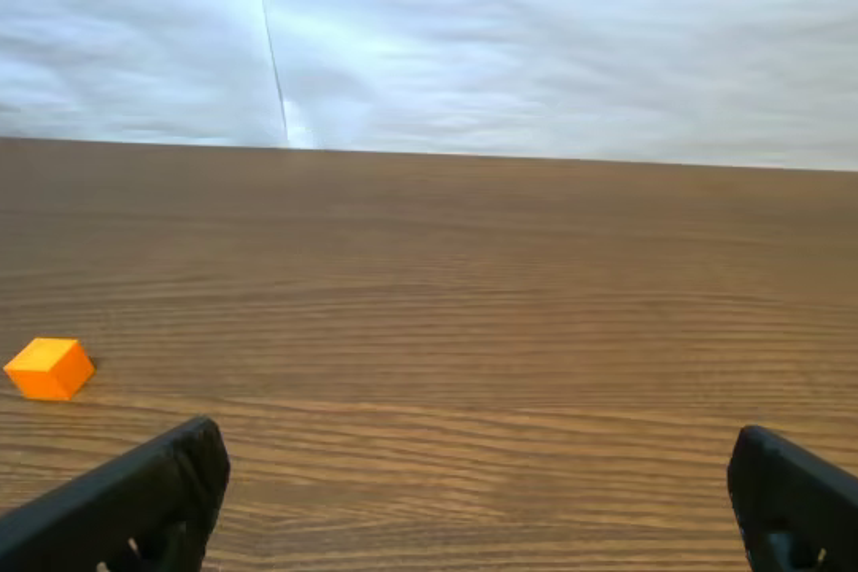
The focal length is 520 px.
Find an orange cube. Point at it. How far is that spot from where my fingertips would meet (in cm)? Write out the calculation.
Where the fingertips would meet: at (477, 451), depth ~ 9.9 cm
Orange cube: at (50, 371), depth ~ 30.0 cm
Forward = object depth - fingertip depth = 30.0 - 9.9 = 20.1 cm
Right of the fingertips ~ -24.7 cm
Down from the fingertips ~ 1.6 cm
Straight-line distance = sqrt(forward**2 + right**2 + down**2) = sqrt(20.1**2 + (-24.7)**2 + 1.6**2) = 31.9 cm
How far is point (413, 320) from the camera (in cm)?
38.5
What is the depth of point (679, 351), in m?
0.367
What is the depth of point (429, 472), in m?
0.282
